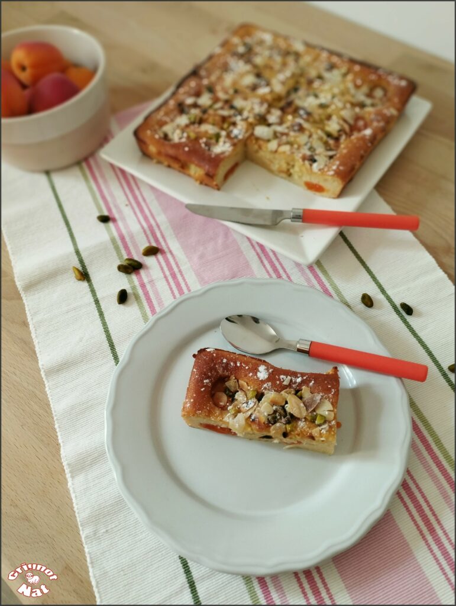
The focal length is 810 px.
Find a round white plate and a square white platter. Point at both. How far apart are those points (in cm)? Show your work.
Round white plate: pixel (249, 475), depth: about 57.7 cm
Square white platter: pixel (270, 185), depth: about 73.8 cm
Offset across the image: about 23.0 cm
Depth offset = 73.8 - 57.7 = 16.1 cm
Total distance = sqrt(offset across the image^2 + depth offset^2) = sqrt(23.0^2 + 16.1^2) = 28.1 cm
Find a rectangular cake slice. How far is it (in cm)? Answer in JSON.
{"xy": [261, 401], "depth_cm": 58.1}
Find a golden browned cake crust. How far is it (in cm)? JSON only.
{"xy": [275, 112], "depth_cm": 75.7}
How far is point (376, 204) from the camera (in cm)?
73.4
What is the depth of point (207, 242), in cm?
70.9
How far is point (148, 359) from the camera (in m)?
0.61
